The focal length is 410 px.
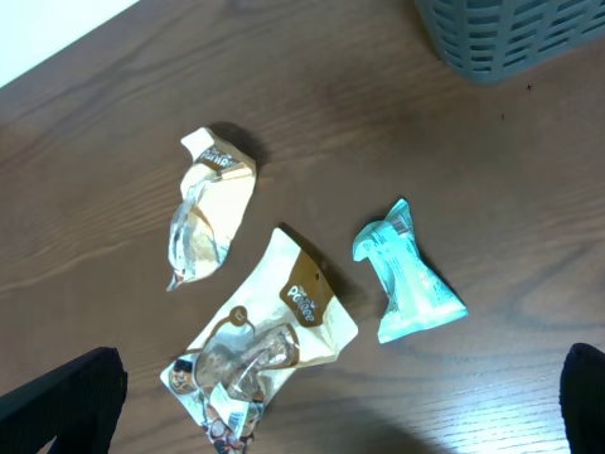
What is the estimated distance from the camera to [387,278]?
393 millimetres

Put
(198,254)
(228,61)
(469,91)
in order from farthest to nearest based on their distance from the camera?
(228,61) → (198,254) → (469,91)

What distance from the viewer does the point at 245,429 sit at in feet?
1.34

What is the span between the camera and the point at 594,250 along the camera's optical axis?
360 mm

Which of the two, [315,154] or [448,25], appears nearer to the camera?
[448,25]

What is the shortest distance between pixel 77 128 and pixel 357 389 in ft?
1.79

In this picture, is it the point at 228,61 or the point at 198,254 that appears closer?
the point at 198,254

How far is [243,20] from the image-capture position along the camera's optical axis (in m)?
0.54

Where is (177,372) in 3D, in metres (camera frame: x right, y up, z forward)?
(-0.145, -0.169, 0.478)

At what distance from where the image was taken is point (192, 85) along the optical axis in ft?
1.82

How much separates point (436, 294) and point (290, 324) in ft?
0.49

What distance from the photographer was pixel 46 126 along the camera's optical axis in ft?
2.13

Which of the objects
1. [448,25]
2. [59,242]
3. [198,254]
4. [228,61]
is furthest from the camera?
[59,242]

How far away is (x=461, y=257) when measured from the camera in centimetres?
40.1

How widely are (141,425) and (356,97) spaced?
47.3 cm

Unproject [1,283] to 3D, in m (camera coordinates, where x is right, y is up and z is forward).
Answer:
(-0.460, -0.086, 0.637)

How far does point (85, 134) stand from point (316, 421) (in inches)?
20.34

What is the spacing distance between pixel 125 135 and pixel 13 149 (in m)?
0.23

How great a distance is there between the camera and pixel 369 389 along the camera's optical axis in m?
0.42

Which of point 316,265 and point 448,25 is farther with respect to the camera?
point 316,265

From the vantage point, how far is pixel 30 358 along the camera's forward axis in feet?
1.95

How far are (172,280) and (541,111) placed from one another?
457mm

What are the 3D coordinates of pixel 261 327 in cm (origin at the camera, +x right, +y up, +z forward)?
(-4.5, -11.2, 45.8)
